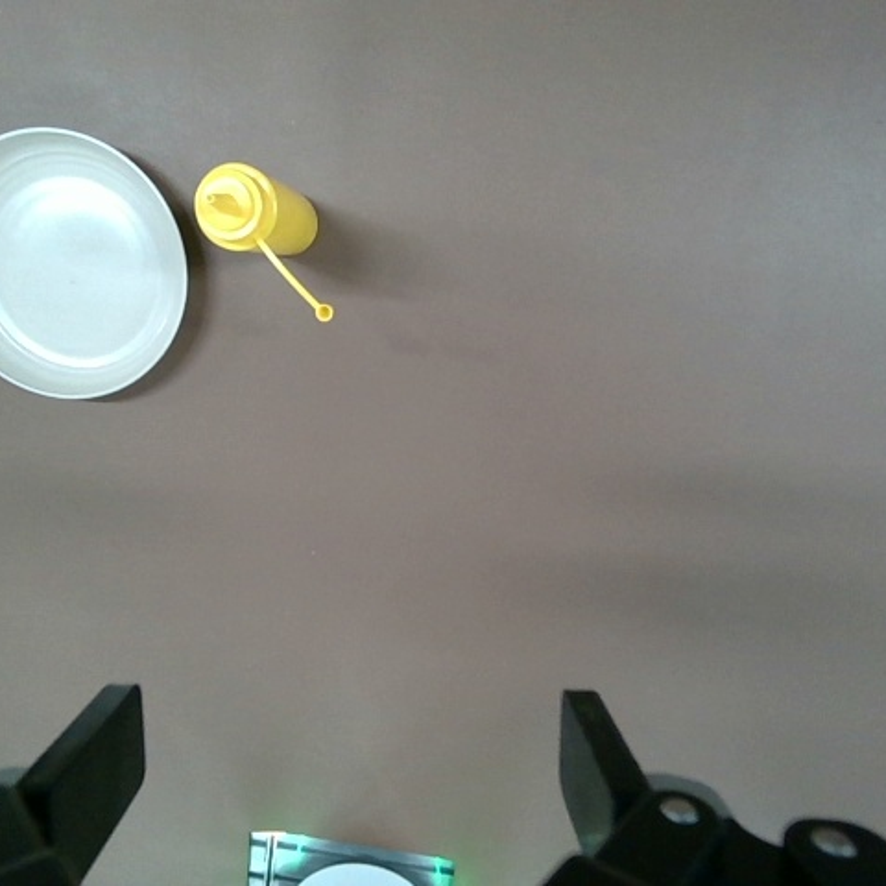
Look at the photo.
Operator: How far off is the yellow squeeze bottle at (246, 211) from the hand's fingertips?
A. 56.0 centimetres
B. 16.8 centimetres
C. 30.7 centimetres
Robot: C
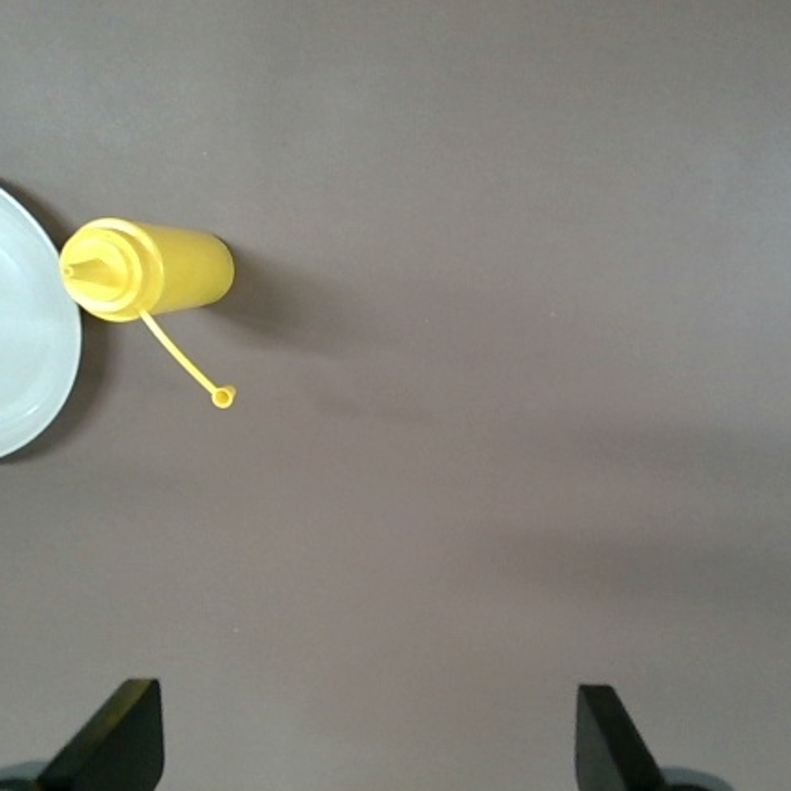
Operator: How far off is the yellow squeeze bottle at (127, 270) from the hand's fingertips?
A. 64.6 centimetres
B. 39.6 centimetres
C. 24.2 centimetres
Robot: C
